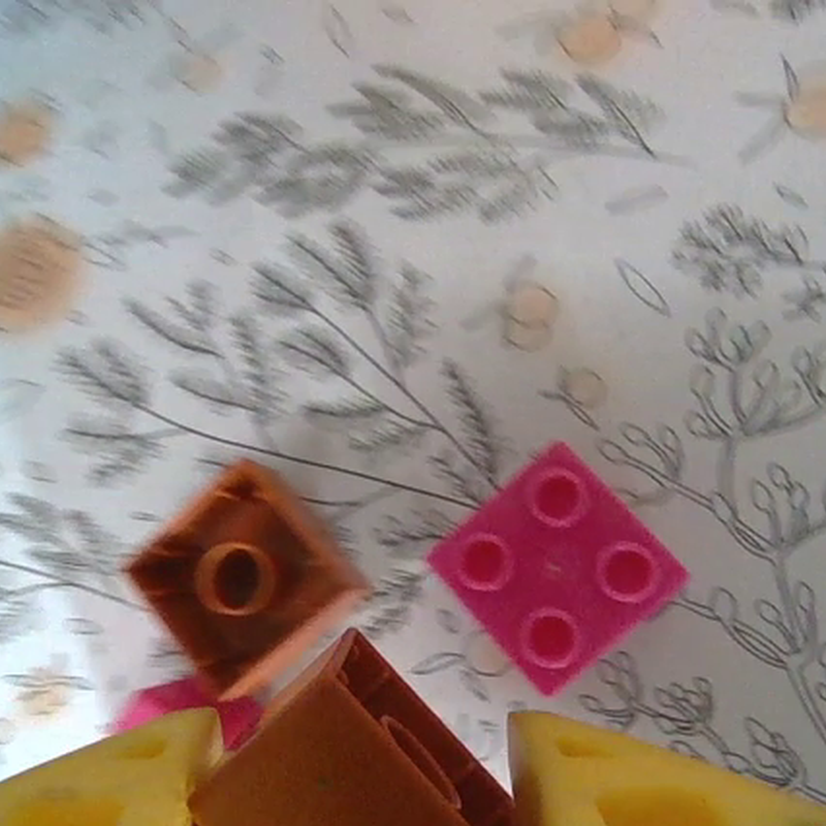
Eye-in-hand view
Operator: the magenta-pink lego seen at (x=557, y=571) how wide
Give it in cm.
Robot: 3.0 cm.
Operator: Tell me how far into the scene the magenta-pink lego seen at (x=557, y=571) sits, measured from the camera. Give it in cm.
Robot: 12.5 cm.
